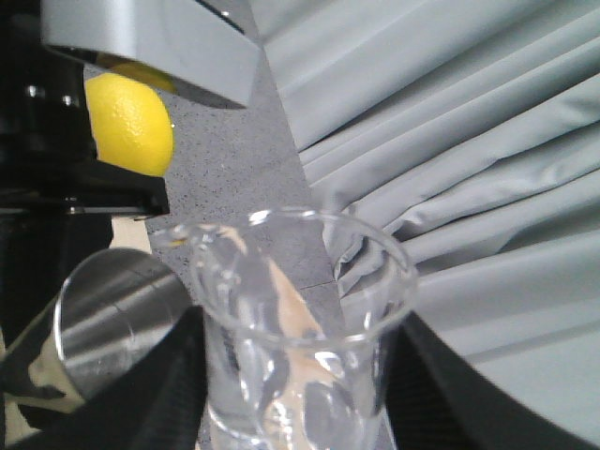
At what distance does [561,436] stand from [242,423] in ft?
0.20

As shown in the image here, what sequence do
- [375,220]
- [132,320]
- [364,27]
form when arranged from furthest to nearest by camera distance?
1. [364,27]
2. [375,220]
3. [132,320]

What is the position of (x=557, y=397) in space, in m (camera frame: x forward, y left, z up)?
(0.537, -0.294, -0.211)

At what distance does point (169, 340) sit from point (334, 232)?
46mm

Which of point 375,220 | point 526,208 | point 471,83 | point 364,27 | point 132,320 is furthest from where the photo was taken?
point 364,27

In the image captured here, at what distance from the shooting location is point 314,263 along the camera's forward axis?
11.8 centimetres

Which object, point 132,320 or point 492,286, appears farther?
point 492,286

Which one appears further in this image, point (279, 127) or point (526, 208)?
point (279, 127)

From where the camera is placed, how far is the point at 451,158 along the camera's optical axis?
570 millimetres

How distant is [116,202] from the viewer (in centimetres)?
18.5

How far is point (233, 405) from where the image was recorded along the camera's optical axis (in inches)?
3.82

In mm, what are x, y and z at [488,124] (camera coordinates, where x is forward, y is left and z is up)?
(563, -226, 111)

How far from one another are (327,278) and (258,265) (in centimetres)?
1.8

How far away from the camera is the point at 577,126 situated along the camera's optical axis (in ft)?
1.69

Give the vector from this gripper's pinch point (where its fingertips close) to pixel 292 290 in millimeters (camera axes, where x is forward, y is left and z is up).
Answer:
(3, 4, 12)

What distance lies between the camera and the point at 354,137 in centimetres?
65.8

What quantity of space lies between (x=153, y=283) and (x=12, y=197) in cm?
5.3

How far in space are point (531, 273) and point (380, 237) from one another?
49.4cm

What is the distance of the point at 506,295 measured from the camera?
556 mm

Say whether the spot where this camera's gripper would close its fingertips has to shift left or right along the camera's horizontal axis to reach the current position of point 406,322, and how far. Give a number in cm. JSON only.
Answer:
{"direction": "right", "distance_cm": 2.2}

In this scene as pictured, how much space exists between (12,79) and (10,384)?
0.09 m

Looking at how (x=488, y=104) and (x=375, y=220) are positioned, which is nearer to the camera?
(x=488, y=104)

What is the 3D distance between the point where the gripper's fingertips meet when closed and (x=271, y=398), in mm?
27

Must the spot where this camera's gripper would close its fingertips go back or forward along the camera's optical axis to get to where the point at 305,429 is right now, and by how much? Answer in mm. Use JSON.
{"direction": "back", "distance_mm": 20}

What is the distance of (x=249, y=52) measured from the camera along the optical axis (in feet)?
0.43

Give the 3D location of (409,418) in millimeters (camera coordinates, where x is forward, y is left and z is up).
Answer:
(97, -22, -43)

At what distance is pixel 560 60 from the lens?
511mm
